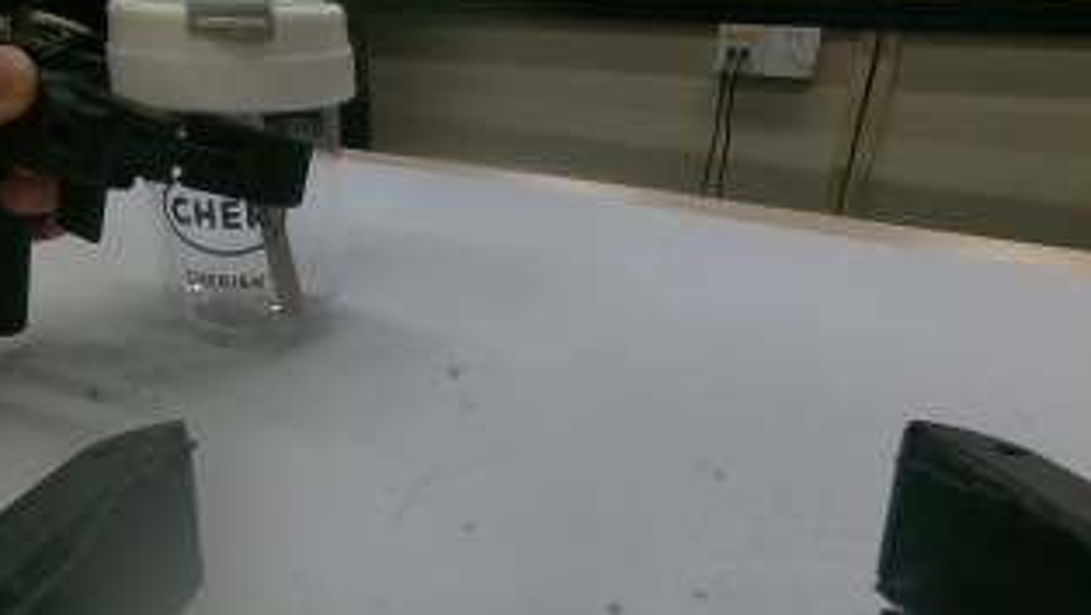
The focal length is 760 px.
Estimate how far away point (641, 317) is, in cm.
32.2
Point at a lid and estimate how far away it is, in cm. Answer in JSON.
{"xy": [213, 53], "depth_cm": 23.8}
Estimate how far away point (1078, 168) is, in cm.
117.8
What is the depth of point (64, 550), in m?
0.066
